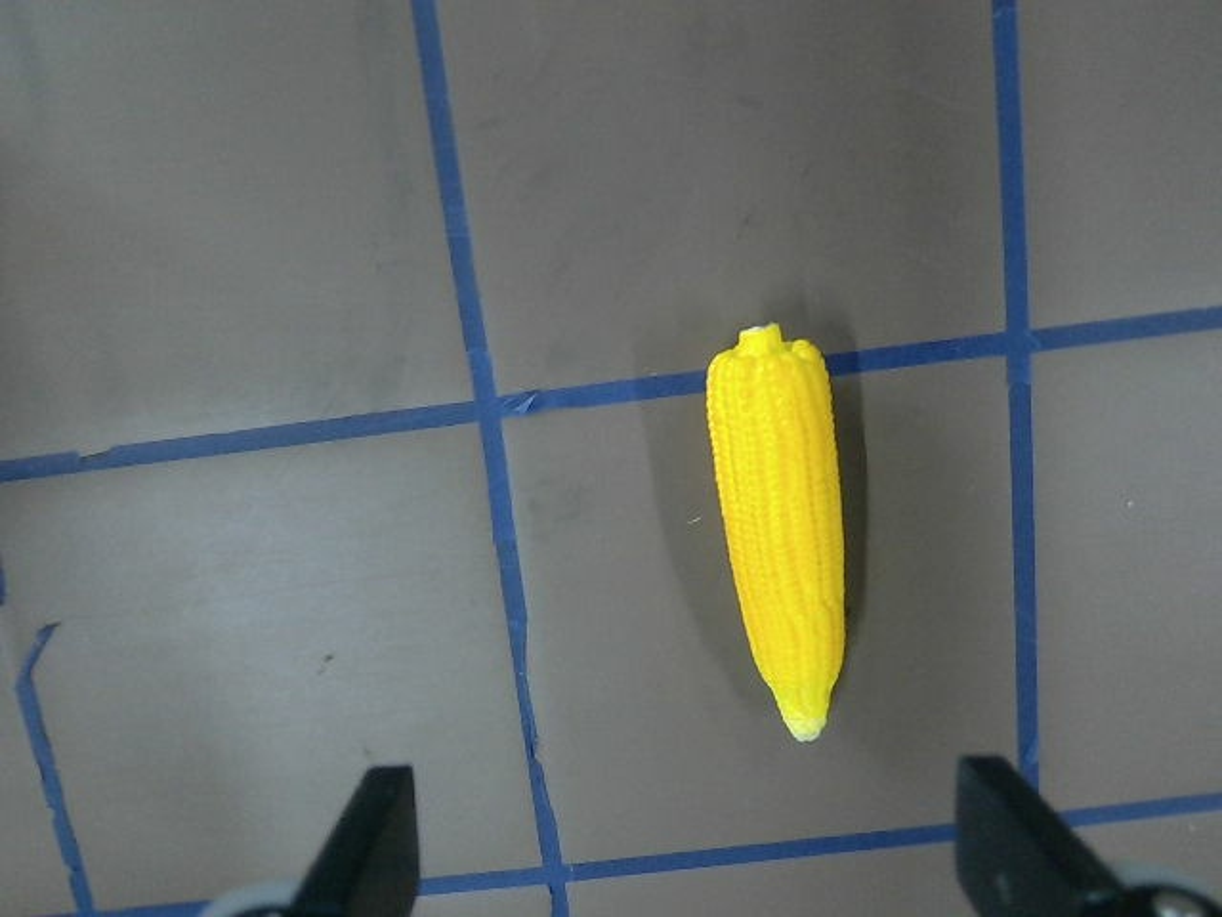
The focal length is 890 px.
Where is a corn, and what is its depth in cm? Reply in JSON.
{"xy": [770, 390], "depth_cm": 34.8}
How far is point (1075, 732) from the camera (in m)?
0.430
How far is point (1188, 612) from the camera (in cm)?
41.6
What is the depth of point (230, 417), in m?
0.400
